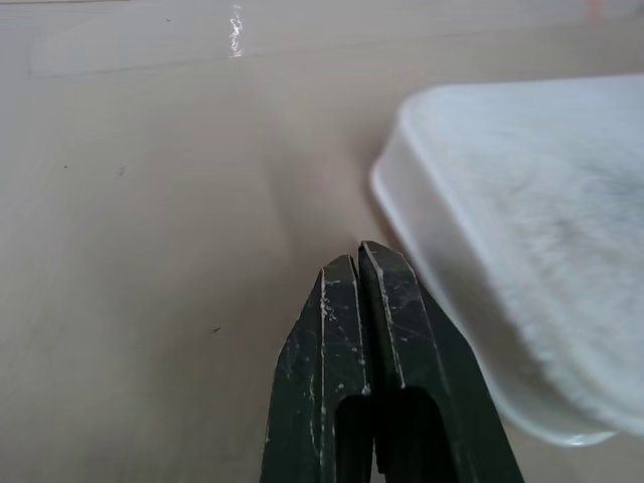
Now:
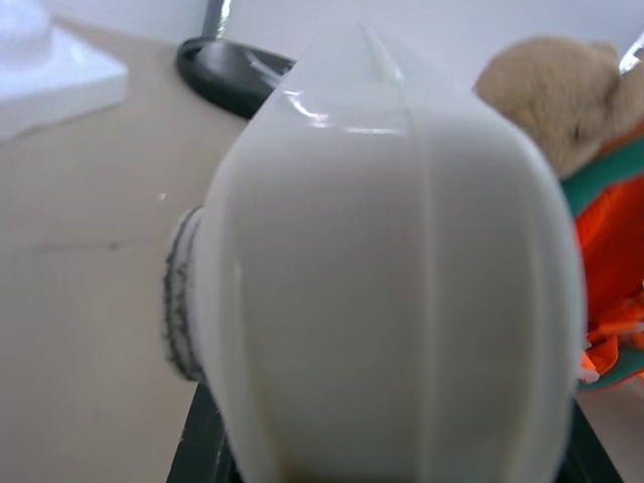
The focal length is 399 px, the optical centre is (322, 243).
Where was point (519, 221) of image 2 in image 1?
moved
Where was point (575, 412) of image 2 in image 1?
on the gripper
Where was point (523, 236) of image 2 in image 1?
moved
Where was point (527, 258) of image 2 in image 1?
moved
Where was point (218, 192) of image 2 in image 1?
moved
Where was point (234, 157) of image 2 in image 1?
moved
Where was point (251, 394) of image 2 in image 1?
moved
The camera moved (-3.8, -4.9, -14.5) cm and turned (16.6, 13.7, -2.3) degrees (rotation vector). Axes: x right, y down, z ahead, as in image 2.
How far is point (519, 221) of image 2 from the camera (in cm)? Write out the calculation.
Same point in image 1: it moved, so can't triangulate
Depth by eye: about 6.4 cm
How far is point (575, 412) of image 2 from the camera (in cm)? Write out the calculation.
Same point in image 1: it moves with the camera, so can't triangulate
Depth by eye: about 6.8 cm
